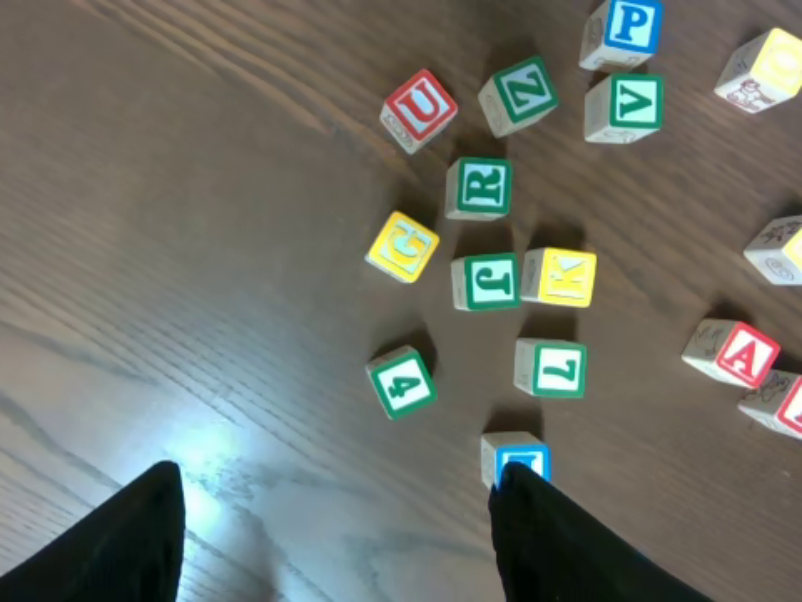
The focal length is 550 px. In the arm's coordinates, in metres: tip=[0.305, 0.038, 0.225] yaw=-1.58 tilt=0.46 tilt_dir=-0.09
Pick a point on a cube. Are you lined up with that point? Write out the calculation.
Cube: pixel (792, 403)
Spot straight below the gripper: (316, 357)
Error right in the picture ≈ 0.270 m
Error up in the picture ≈ -0.022 m
Picture right, in the arm's axes = (cos(yaw), sin(yaw)) = (cos(-1.58), sin(-1.58)) = (-0.009, -1.000)
Picture up, in the arm's axes = (-sin(yaw), cos(yaw)) = (1.000, -0.009)
Move = error right * picture right + error up * picture up = 0.270 * (-0.009, -1.000) + (-0.022) * (1.000, -0.009) = (-0.024, -0.270) m
Goal = tip + move = (0.305, 0.038) + (-0.024, -0.270) = (0.281, -0.232) m
Length of the move = sqrt((-0.024)^2 + (-0.270)^2) = 0.271 m
Lined up (within 0.02 m)? 0.271 >= 0.02, so no
